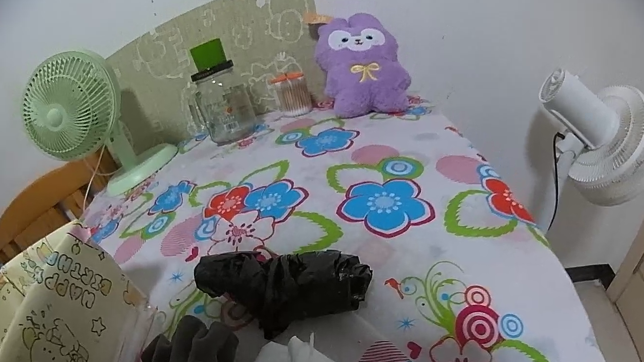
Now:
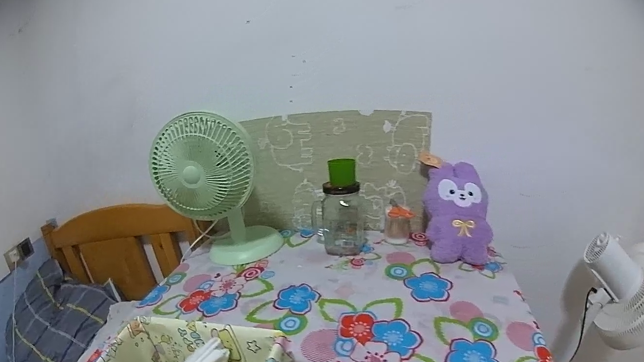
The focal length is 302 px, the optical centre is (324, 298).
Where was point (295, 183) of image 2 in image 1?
[179, 90]
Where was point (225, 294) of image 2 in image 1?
[110, 221]
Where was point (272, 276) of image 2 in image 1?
[155, 187]
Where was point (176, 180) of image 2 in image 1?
[44, 128]
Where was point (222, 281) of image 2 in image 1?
[111, 210]
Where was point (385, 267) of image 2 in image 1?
[277, 137]
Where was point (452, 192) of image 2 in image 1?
[345, 40]
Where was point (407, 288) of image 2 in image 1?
[298, 149]
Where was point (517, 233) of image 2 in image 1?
[449, 82]
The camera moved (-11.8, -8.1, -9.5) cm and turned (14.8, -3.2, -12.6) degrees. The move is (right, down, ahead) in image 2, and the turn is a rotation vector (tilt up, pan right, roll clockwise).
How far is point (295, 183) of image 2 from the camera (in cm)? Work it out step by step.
In image 1: (179, 90)
Lens distortion: too large to triangulate
Depth: about 67.8 cm
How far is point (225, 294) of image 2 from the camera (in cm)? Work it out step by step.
In image 1: (110, 221)
Lens distortion: too large to triangulate
Depth: about 52.3 cm
